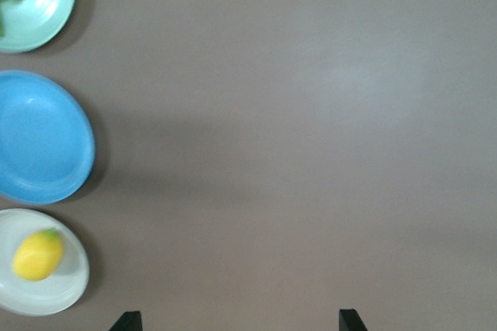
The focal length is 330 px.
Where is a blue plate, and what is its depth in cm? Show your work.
Location: (40, 146)
Edges: (40, 76), (40, 203)
Size in pixels = 203 - 76 = 127 px
Real size: about 19.4 cm
Depth = focal length * real size / size in pixels = 330 * 19.4 / 127 = 50.4 cm
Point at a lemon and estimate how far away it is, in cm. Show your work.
Location: (39, 254)
Edges: (22, 242), (56, 266)
Size in pixels = sqrt((56 - 22)^2 + (266 - 242)^2) = 42 px
Real size: about 6.3 cm
Depth = focal length * real size / size in pixels = 330 * 6.3 / 42 = 49.5 cm
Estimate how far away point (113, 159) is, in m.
0.528
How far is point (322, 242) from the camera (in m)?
0.570
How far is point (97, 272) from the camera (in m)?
0.587
